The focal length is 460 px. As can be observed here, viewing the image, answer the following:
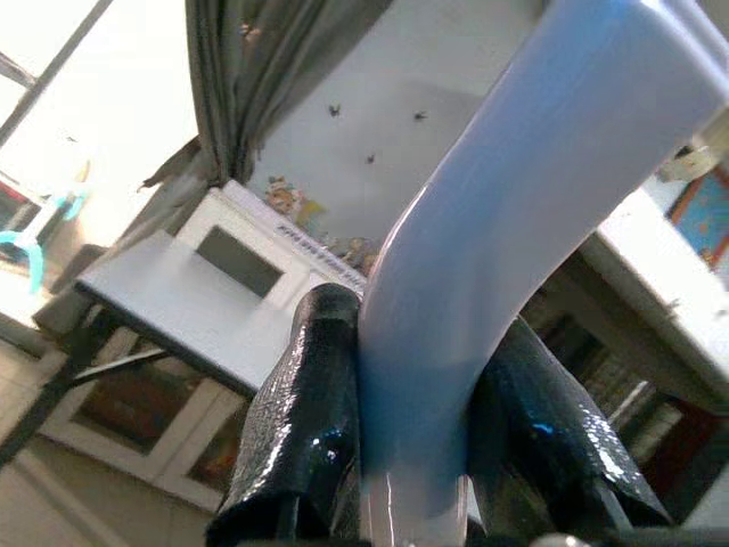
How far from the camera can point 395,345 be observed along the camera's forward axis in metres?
0.068

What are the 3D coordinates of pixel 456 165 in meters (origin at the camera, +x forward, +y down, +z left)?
(0.063, -0.014, -0.013)

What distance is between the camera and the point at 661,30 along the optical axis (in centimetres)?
6.3

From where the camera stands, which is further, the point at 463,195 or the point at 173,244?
the point at 173,244

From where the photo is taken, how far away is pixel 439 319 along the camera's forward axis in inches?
2.52

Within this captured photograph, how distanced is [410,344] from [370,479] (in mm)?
28

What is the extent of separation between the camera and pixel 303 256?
1.152 metres

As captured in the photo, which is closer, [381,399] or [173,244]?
[381,399]

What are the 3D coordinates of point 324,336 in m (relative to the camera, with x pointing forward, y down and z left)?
(0.074, 0.011, 0.006)

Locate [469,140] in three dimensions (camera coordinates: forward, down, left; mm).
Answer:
(63, -17, -14)

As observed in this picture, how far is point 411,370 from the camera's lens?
6.8 centimetres

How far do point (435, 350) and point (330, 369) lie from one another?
1.5 cm

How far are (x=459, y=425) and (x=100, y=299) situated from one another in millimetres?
596

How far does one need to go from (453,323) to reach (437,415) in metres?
0.016

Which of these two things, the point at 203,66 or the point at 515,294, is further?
the point at 203,66

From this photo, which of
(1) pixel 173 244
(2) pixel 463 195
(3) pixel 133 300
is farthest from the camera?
(1) pixel 173 244

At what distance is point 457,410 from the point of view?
0.071m

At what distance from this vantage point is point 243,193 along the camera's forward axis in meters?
1.097

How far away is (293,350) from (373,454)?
0.072ft

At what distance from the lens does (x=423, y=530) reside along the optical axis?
81mm

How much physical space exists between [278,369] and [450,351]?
26 millimetres

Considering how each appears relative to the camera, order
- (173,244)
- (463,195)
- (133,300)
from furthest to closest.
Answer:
(173,244) > (133,300) > (463,195)

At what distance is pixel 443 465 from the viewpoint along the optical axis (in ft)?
0.249
